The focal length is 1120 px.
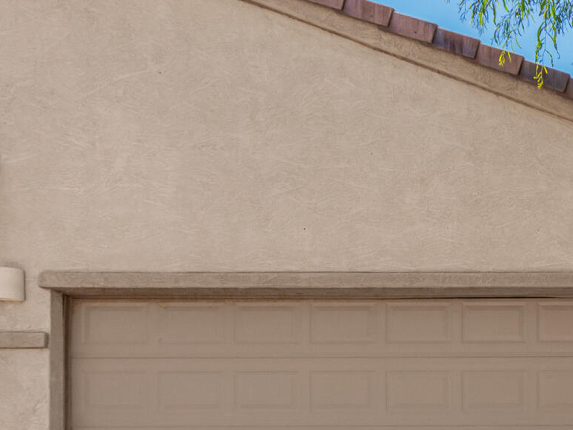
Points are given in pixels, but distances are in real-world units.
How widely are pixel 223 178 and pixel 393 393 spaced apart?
2.38 metres

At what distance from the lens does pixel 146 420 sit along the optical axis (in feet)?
32.2

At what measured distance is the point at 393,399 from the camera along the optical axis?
9.65 metres

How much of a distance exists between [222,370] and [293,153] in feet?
6.55

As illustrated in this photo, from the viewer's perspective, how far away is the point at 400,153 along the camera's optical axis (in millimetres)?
9471

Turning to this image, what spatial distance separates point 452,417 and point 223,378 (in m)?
2.03

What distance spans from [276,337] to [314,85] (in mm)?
2215

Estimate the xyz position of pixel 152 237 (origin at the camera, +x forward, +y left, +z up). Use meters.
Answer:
(9.65, 1.15, -0.19)

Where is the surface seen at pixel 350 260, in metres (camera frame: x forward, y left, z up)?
(9.48, -0.55, -0.39)

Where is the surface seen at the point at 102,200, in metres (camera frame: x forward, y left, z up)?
(9.72, 1.58, 0.12)

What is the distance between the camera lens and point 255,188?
378 inches

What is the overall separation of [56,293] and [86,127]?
1465 millimetres

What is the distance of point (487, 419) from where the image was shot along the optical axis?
956cm

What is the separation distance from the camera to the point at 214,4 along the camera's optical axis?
9857 millimetres

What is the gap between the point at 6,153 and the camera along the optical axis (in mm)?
9857

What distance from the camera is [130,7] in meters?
9.94

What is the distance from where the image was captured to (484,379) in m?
9.60

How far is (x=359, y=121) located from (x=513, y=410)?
9.26 ft
